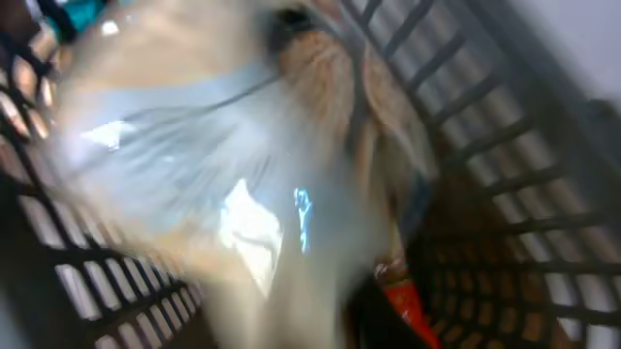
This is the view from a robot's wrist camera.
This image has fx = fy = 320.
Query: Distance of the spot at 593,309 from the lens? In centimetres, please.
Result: approximately 22.5 centimetres
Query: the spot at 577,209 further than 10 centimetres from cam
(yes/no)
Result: yes
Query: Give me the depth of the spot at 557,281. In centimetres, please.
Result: approximately 24.4 centimetres
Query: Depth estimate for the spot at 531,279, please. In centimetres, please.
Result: approximately 26.4 centimetres
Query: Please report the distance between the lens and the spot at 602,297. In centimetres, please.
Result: approximately 21.8 centimetres
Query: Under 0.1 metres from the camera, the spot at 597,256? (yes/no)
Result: no
